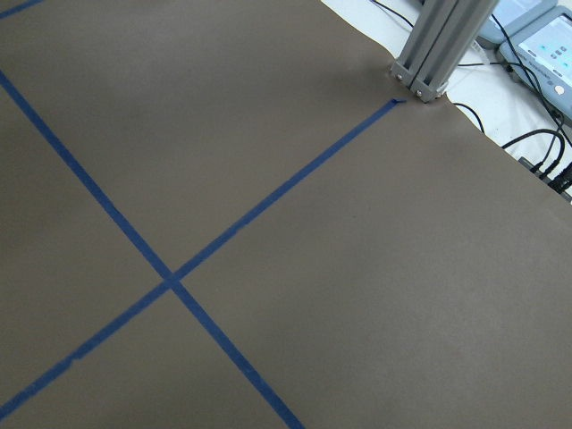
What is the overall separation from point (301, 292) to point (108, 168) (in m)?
0.237

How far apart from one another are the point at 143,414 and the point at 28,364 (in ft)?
0.347

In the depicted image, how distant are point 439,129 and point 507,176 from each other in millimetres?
97

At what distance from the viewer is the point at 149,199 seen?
42.1 centimetres

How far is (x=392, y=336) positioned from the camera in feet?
1.287

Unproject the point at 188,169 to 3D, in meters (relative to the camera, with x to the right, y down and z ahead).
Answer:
(-0.106, -0.047, 0.442)

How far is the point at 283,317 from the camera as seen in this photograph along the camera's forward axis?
1.270 feet

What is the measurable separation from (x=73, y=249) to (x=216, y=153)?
0.566 feet

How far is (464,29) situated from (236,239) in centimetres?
32.0

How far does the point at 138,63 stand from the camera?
495 millimetres

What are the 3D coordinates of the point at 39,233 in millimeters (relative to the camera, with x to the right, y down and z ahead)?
(-234, 20, 391)

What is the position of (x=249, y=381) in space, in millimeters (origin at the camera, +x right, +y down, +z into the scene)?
(-32, 146, 360)

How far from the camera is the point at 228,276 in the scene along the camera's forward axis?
15.64 inches

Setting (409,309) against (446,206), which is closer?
(409,309)

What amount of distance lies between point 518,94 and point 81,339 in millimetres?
731

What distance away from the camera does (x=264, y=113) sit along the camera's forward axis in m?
0.487

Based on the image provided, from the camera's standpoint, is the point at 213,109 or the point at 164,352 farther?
the point at 213,109

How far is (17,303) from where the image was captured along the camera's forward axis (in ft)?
1.188

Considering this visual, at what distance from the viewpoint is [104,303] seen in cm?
37.2

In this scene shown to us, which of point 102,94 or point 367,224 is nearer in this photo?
point 367,224

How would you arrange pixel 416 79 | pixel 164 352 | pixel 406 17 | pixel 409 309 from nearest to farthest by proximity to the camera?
pixel 164 352, pixel 409 309, pixel 416 79, pixel 406 17

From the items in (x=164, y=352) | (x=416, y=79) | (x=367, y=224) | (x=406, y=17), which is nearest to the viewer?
(x=164, y=352)

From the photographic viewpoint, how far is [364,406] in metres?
0.363
